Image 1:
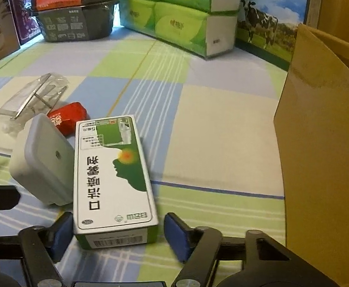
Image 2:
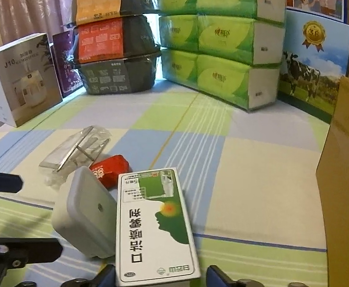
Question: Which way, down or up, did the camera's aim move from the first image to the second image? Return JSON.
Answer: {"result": "up"}

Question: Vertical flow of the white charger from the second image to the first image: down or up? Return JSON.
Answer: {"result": "up"}

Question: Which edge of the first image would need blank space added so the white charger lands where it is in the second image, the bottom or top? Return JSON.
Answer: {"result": "top"}

